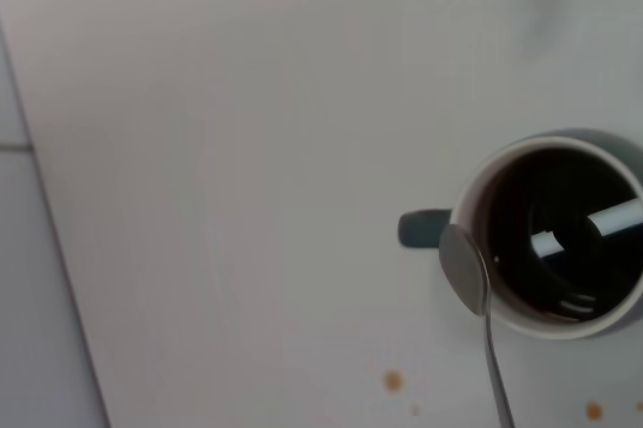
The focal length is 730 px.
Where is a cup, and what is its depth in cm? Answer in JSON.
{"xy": [574, 217], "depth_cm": 35.4}
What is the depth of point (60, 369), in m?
0.501
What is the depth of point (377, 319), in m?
0.412
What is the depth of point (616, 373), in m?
0.353
